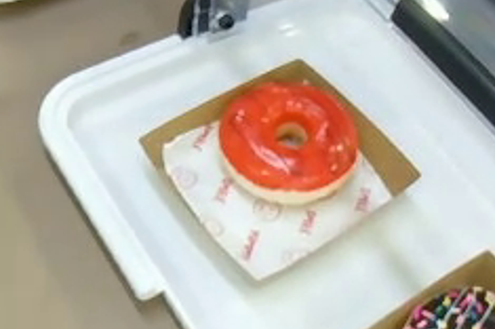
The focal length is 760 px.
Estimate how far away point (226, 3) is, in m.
0.525
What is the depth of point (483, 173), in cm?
52.8
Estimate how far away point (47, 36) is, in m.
0.584
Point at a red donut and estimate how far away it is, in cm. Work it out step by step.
Pixel: (289, 136)
Edges: (220, 143), (357, 143)
Span in the image = 357 - 220 = 137 px
True span ≈ 9.1 cm
Depth = focal length * true span / span in the image = 760 * 9.1 / 137 = 50.5 cm
